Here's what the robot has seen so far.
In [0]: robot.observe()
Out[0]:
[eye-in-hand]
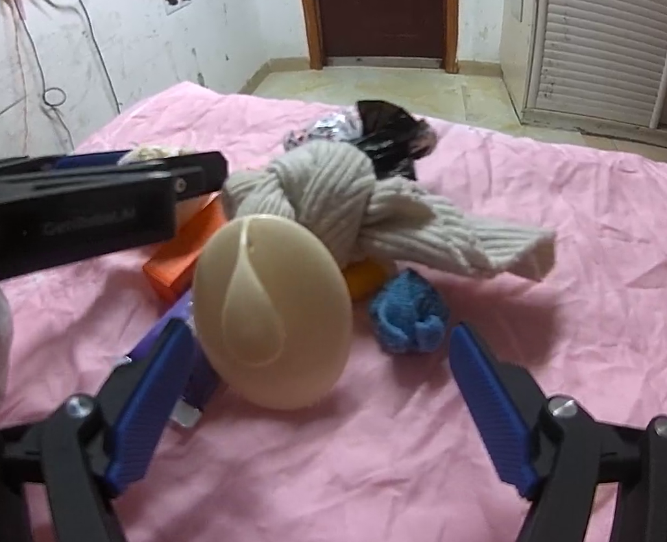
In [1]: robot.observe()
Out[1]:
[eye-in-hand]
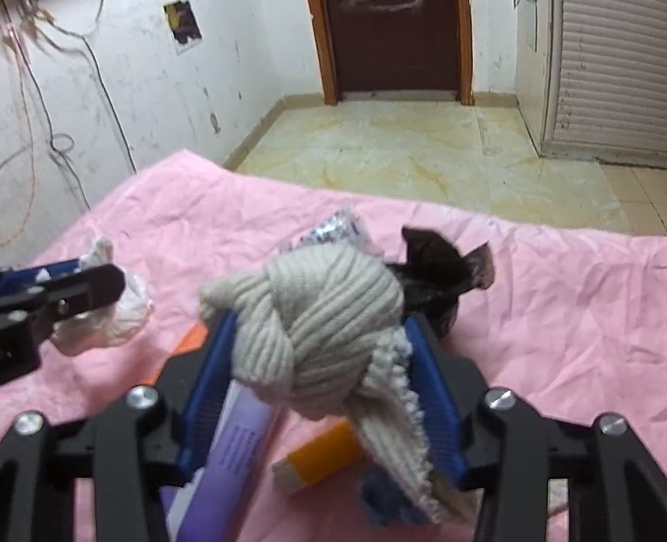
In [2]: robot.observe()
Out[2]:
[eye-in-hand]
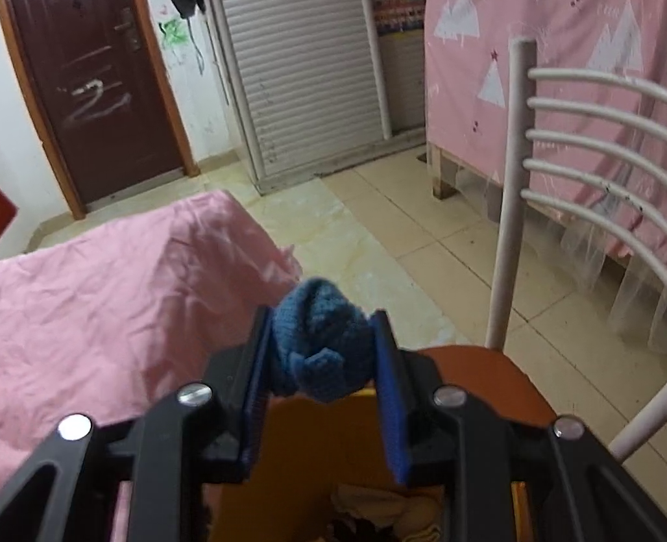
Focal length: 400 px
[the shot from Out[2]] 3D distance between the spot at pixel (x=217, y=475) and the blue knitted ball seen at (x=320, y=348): 4.3 cm
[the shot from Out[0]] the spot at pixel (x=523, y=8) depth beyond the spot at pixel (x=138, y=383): 126.3 cm
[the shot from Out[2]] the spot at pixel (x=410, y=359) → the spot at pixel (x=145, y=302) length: 18.9 cm
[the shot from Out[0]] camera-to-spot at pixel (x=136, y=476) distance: 6.6 cm
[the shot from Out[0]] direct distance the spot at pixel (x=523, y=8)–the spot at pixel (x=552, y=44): 21.4 cm
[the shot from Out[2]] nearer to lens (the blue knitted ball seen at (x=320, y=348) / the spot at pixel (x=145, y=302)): the blue knitted ball seen at (x=320, y=348)
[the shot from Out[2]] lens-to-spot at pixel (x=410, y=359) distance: 9.9 cm
